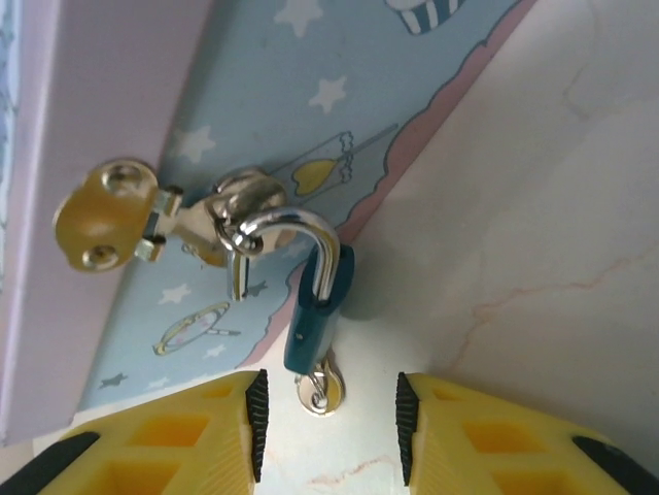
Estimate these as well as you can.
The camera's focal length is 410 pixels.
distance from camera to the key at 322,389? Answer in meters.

0.121 meters.

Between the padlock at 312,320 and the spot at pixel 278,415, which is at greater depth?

The spot at pixel 278,415.

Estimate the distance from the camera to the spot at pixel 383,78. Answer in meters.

0.074 meters.

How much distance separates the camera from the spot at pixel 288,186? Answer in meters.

0.082 meters.

